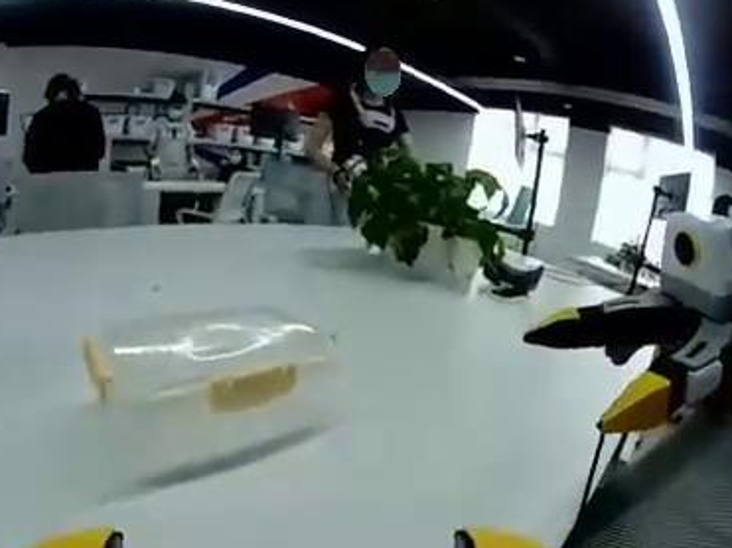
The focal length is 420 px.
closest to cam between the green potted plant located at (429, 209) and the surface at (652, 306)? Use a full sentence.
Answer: Of the green potted plant located at (429, 209) and the surface at (652, 306), the one in front from the camera's view is the surface at (652, 306).
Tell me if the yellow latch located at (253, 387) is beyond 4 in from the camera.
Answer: yep
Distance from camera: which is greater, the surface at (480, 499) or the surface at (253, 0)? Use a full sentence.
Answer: Measured from the camera, the farther of the surface at (480, 499) and the surface at (253, 0) is the surface at (253, 0).
